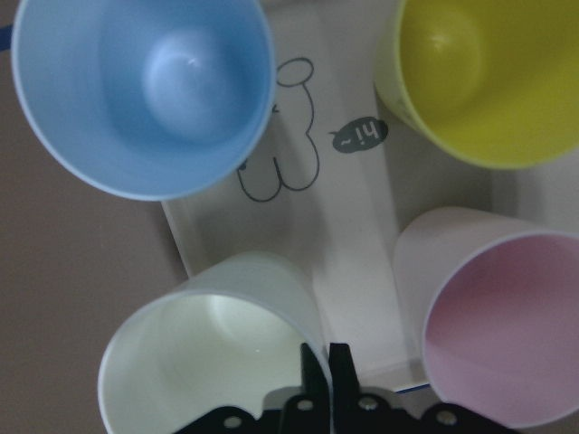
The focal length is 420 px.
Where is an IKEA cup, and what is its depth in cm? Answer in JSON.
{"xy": [146, 94], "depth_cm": 19.6}
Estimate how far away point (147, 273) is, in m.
0.225
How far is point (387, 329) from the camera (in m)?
0.237
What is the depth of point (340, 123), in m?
0.208
